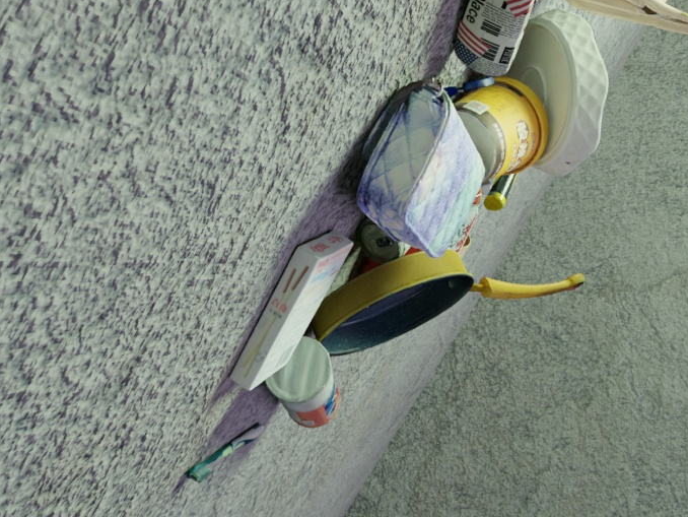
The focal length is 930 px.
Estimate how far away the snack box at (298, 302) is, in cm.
90.9
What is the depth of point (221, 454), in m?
1.03
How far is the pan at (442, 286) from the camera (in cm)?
111.1
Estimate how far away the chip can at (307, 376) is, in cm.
106.8
